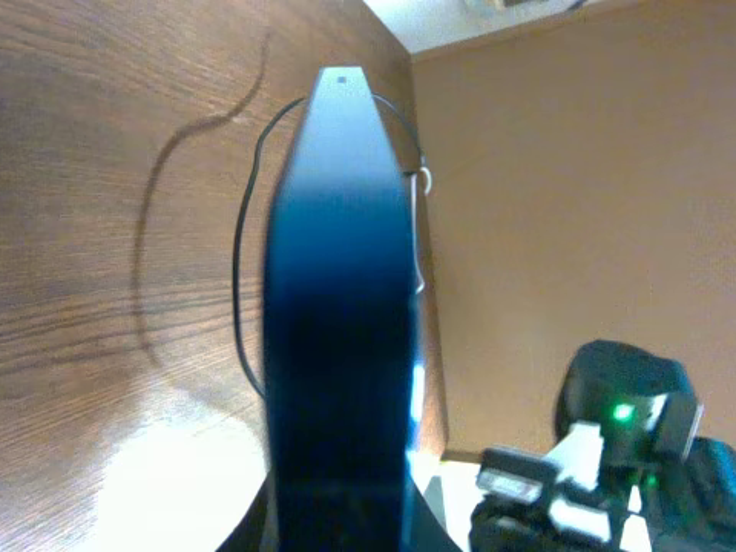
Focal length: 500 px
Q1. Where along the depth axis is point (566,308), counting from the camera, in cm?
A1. 93.8cm

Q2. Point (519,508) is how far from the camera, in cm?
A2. 26.9cm

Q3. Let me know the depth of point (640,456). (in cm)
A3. 31.4cm

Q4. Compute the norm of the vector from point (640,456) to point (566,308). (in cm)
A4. 65.6cm

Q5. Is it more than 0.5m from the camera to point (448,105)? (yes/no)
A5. yes

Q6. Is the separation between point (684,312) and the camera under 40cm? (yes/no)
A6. no

